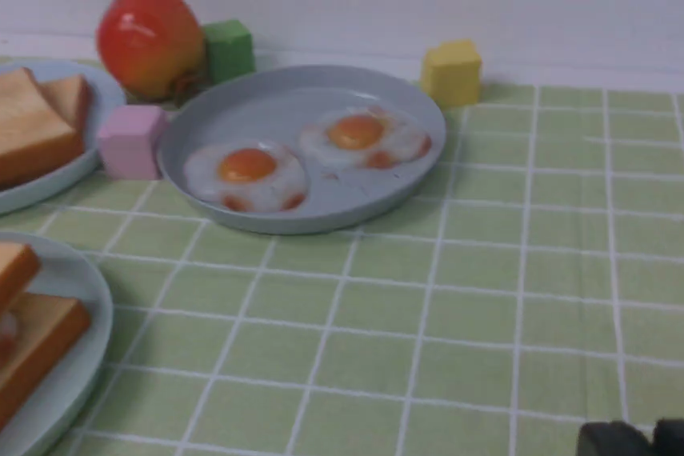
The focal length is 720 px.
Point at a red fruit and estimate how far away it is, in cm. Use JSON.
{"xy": [150, 41], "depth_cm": 50.2}
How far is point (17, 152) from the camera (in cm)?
44.8
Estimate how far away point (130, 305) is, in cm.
39.3
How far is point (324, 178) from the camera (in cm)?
46.7
